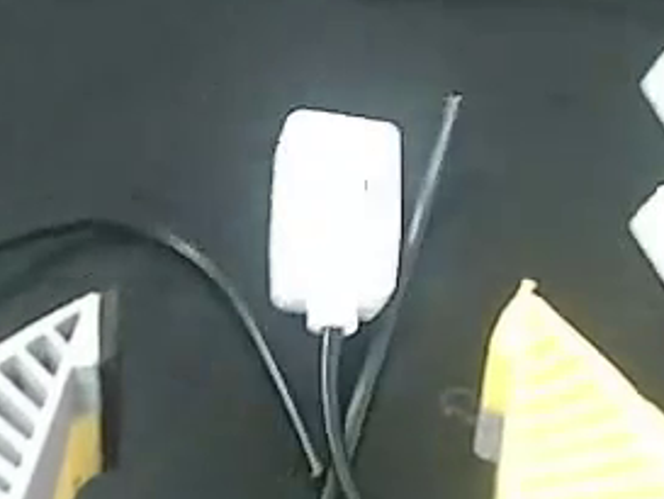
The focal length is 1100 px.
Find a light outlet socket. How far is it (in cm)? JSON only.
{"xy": [336, 217], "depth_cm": 27.2}
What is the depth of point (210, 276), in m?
0.279
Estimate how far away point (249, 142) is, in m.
0.306
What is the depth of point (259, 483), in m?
0.249
